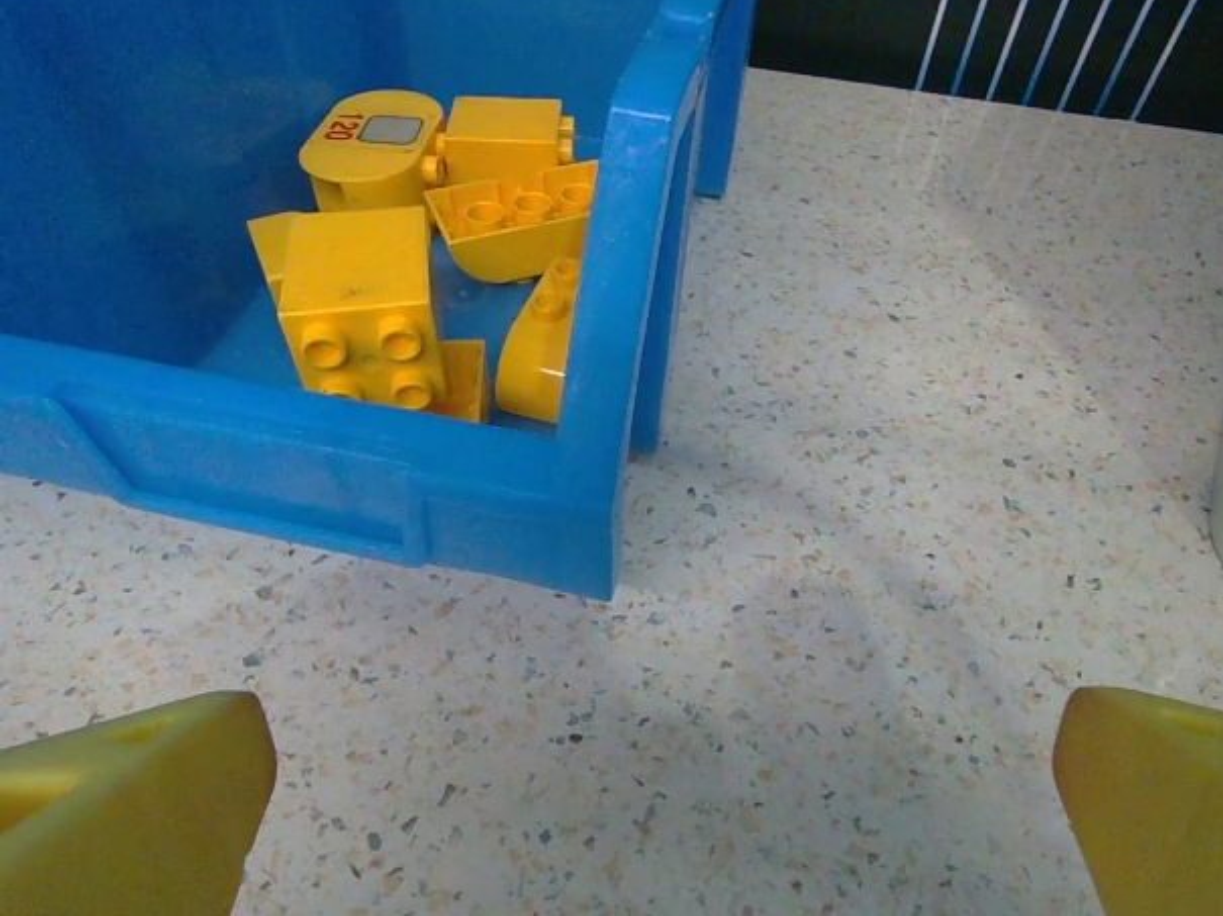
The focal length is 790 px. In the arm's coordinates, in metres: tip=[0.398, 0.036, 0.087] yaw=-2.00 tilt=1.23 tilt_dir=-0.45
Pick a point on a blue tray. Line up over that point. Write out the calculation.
Blue tray: pixel (508, 488)
Going straight down, the gripper lands at: (632, 903)
Gap right in the image ~ -0.025 m
Gap up in the image ~ 0.051 m
Image right, in the arm's axes = (cos(yaw), sin(yaw)) = (cos(-2.00), sin(-2.00)) = (-0.416, -0.909)
Image up, in the arm's axes = (-sin(yaw), cos(yaw)) = (0.909, -0.416)
Move = gap right * image right + gap up * image up = -0.025 * (-0.416, -0.909) + 0.051 * (0.909, -0.416) = (0.057, 0.002) m
New position = tip + move = (0.398, 0.036) + (0.057, 0.002) = (0.455, 0.038) m
Length of the move = sqrt(0.057**2 + 0.002**2) = 0.057 m
Already lined up (within 0.02 m)? 0.057 >= 0.02, so no
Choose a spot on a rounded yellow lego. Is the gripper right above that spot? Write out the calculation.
Rounded yellow lego: pixel (374, 144)
Going straight down, the gripper lands at: (632, 903)
Gap right in the image ~ -0.090 m
Gap up in the image ~ 0.209 m
Image right, in the arm's axes = (cos(yaw), sin(yaw)) = (cos(-2.00), sin(-2.00)) = (-0.416, -0.909)
Image up, in the arm's axes = (-sin(yaw), cos(yaw)) = (0.909, -0.416)
Move = gap right * image right + gap up * image up = -0.090 * (-0.416, -0.909) + 0.209 * (0.909, -0.416) = (0.227, -0.005) m
New position = tip + move = (0.398, 0.036) + (0.227, -0.005) = (0.625, 0.031) m
Length of the move = sqrt(0.227**2 + (-0.005)**2) = 0.227 m
Lined up (within 0.02 m)? 0.227 >= 0.02, so no
